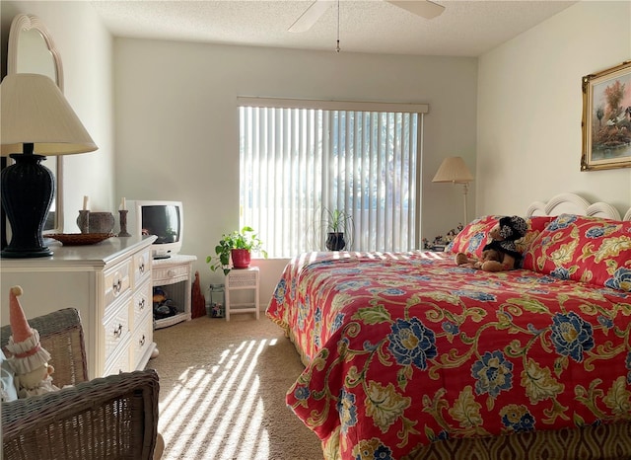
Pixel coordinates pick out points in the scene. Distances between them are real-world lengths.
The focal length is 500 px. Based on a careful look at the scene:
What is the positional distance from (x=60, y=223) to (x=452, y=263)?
243 cm

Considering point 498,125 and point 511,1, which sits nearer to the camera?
point 511,1

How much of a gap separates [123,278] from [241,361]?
1217mm

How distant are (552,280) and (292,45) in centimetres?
331

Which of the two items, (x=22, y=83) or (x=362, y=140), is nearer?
(x=22, y=83)

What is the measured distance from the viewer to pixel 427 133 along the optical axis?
5.16m

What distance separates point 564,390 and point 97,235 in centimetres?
221

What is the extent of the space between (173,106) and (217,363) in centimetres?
257

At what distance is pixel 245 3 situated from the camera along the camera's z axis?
3.74 meters

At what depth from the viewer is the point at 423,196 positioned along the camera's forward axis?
5.18 metres

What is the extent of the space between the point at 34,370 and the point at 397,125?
4412 mm

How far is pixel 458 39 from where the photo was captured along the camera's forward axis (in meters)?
4.62

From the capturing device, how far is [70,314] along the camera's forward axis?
1589 mm

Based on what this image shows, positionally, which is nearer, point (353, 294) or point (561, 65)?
point (353, 294)

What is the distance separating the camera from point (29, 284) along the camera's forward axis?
74.9 inches

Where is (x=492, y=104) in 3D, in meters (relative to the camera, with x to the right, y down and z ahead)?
(1.76, -1.25, 4.97)

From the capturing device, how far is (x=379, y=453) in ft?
5.50

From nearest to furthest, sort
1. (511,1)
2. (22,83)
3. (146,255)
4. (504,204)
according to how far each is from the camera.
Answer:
1. (22,83)
2. (146,255)
3. (511,1)
4. (504,204)

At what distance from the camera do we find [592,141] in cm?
360

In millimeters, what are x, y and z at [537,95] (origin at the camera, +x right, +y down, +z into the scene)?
(1895, -1147, 4254)

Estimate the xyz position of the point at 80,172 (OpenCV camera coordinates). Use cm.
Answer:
(-162, -40, 345)

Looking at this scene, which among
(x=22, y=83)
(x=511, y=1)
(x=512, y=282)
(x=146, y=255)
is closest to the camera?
(x=22, y=83)

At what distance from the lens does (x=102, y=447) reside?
1.11 meters
